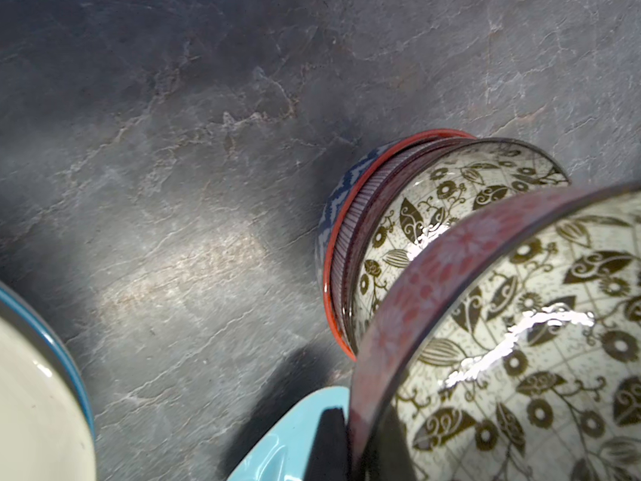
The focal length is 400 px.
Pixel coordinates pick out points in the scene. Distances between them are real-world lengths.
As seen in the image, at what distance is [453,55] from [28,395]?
25.0cm

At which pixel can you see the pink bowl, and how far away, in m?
(575, 377), 0.134 m

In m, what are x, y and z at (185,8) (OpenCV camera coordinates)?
(-0.057, -0.093, 0.169)

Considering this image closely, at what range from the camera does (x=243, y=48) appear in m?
0.183

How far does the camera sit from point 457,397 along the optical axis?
136 millimetres

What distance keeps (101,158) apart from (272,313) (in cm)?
11.4

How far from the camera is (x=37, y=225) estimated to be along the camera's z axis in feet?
0.573

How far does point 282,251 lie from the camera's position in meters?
0.226

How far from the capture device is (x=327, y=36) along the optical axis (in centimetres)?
19.7

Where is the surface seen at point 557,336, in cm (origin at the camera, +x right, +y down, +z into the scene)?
(8.1, 3.0, 13.4)

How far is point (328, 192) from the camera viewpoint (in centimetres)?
22.6

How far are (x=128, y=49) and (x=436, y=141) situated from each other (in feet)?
0.433

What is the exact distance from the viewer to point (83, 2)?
155 mm

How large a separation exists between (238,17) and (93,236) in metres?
0.111

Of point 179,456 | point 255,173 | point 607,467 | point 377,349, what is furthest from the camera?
point 179,456

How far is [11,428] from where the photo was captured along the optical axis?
15.8cm

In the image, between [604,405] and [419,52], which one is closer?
[604,405]

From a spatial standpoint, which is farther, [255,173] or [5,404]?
[255,173]
